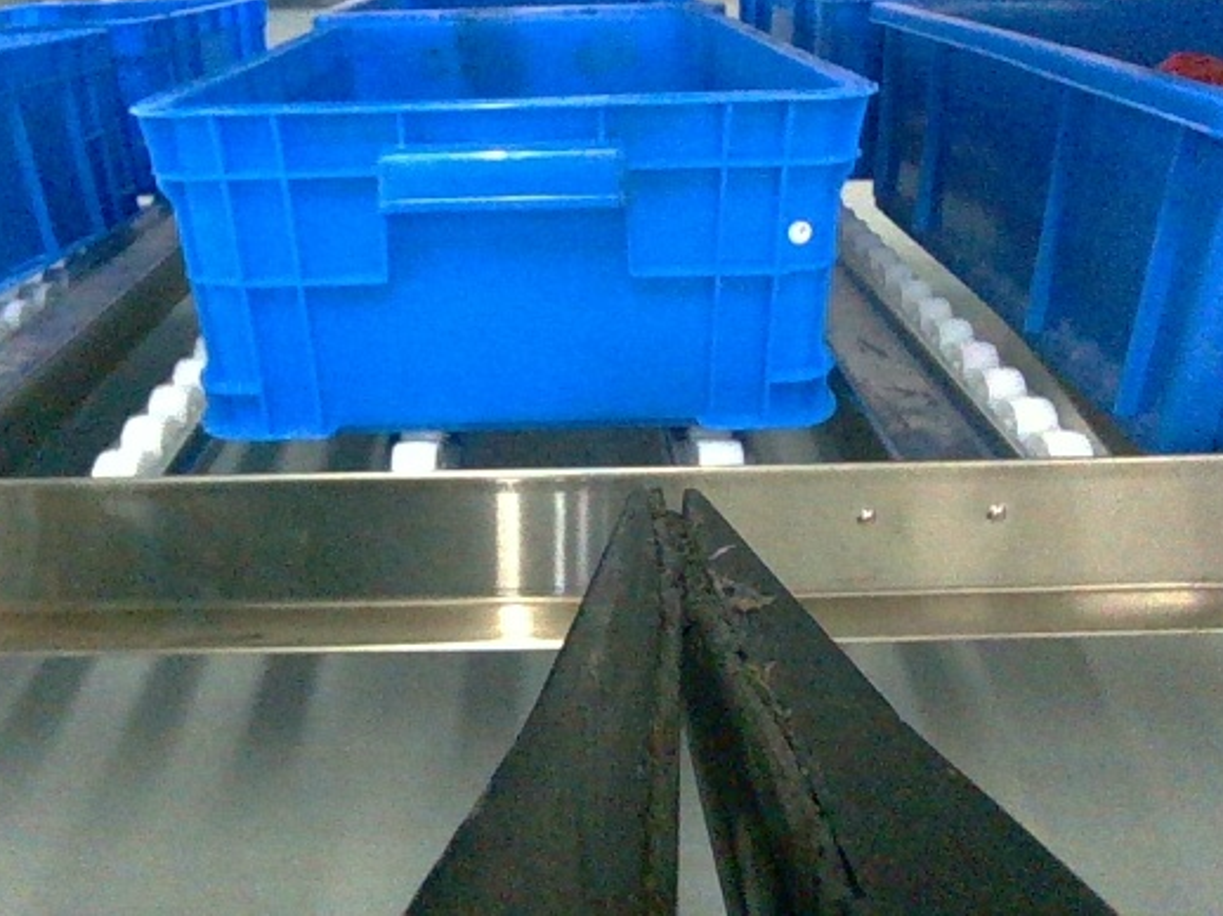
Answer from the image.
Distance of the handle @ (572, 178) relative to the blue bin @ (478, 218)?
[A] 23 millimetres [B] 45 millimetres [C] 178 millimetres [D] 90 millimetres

B

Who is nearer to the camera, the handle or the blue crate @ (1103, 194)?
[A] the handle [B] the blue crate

A

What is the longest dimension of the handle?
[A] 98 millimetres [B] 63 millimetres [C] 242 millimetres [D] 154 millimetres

A

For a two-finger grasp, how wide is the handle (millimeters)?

23 millimetres.

